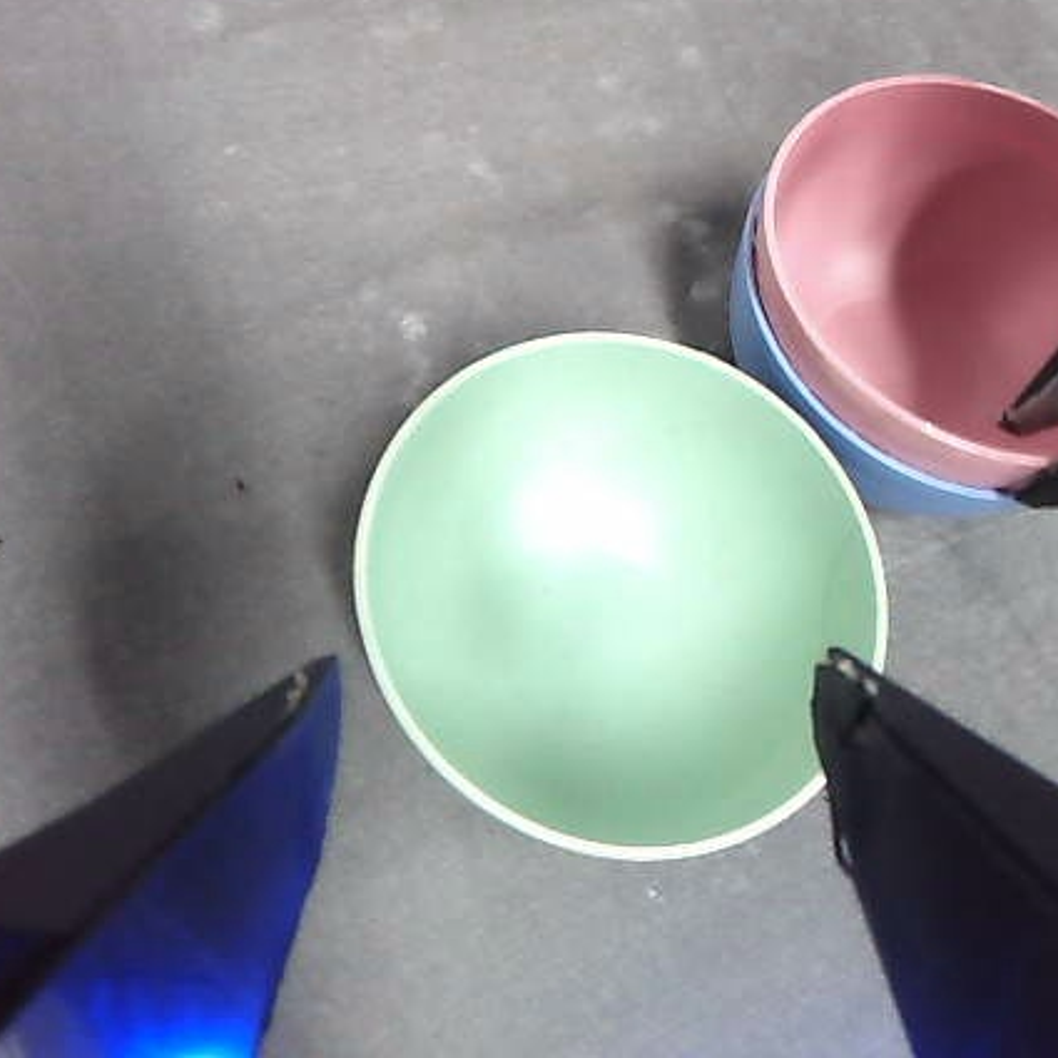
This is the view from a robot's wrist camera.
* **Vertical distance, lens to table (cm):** 36.4
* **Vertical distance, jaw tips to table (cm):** 23.5
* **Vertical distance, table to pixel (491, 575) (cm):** 1.7
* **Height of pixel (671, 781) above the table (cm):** 4.6
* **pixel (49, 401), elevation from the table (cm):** 0.0
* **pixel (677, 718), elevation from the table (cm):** 3.1
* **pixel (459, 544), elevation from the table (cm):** 2.7
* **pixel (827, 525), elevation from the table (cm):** 7.1
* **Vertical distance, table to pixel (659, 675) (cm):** 2.1
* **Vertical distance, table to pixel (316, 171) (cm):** 0.0
